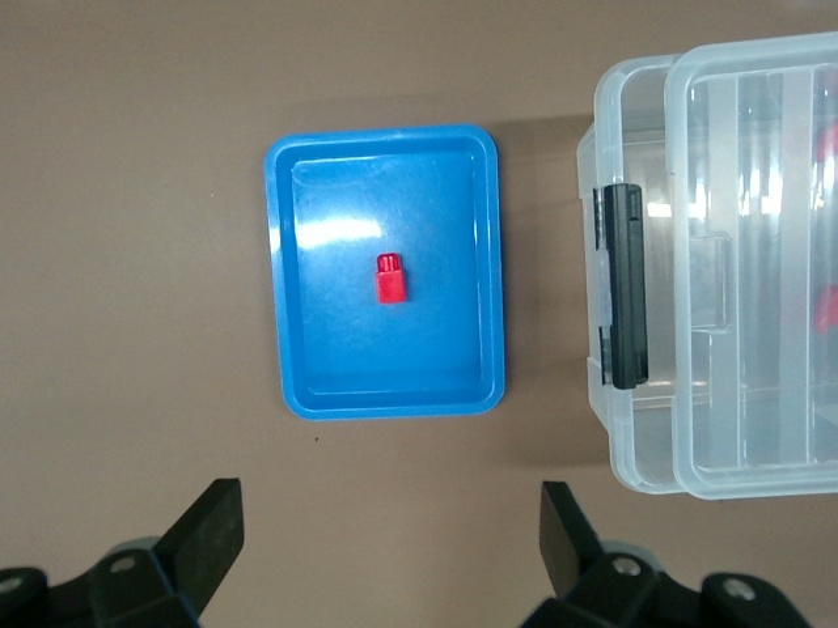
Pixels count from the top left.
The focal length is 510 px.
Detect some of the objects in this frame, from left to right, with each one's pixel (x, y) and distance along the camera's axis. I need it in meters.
- blue plastic tray: [337, 202]; 0.603 m
- red plastic block: [389, 275]; 0.584 m

